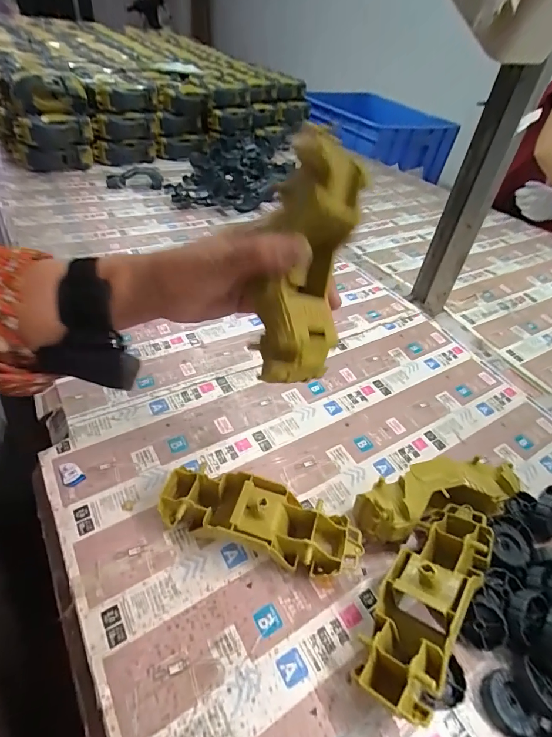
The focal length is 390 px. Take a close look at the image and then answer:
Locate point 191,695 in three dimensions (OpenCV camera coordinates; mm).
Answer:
(-61, 235, 277)

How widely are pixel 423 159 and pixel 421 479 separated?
171.4 cm

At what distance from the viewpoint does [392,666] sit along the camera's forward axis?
0.879 ft

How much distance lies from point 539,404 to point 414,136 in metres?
1.436

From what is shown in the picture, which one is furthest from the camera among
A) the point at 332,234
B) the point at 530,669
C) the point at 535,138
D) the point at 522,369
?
the point at 535,138

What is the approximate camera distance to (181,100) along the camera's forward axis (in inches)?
49.41

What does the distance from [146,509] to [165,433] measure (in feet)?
0.297

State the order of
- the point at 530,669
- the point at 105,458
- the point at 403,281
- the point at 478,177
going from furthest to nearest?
the point at 403,281, the point at 478,177, the point at 105,458, the point at 530,669

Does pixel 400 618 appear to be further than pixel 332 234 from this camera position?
Yes

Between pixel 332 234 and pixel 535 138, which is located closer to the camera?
pixel 332 234

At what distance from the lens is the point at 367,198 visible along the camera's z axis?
1.119 m

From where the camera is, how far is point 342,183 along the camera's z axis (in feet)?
0.818

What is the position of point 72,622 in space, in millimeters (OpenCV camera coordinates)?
(-162, 202, 307)

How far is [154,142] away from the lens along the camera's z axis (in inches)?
48.42

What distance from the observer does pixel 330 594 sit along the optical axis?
13.28 inches

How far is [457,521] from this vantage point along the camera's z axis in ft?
1.186

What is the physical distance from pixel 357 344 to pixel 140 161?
1005 millimetres

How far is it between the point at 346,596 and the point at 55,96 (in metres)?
1.317

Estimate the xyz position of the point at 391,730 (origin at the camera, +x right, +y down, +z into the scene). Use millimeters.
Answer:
(83, 261, 278)

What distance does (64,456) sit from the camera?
1.310ft

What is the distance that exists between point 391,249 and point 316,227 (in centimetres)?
68.3

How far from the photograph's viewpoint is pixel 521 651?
1.019ft

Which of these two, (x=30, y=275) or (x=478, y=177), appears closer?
(x=30, y=275)
